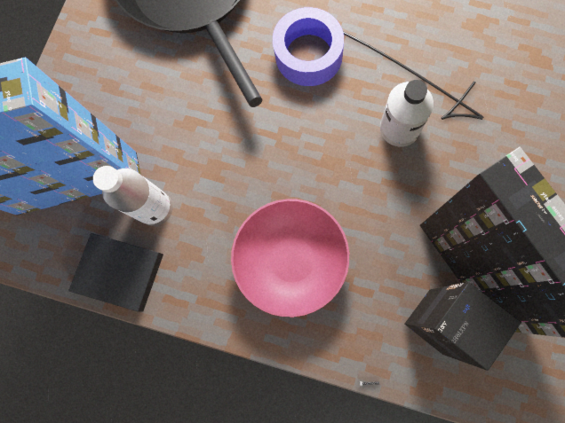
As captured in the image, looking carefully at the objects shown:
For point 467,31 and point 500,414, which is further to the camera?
point 467,31

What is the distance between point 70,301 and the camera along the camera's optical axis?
752mm

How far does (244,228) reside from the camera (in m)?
0.707

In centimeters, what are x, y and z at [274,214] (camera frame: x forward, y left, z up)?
(72.6, 1.0, -0.4)

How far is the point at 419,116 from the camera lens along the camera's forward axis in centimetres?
66.0

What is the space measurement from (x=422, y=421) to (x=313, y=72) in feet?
4.044

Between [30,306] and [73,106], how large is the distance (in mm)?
1316

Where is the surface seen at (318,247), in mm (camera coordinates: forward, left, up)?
(732, -56, -56)

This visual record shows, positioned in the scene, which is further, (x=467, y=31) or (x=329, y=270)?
(x=467, y=31)

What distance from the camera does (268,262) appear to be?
73.5 cm

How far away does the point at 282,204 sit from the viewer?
712mm

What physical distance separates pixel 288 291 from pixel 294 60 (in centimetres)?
35.8

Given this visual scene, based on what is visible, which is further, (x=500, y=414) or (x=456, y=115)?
(x=456, y=115)

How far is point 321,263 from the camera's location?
0.727 metres

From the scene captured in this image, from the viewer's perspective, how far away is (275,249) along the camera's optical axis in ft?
2.423

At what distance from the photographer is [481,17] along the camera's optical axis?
0.796 meters

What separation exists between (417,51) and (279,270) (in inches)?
16.97
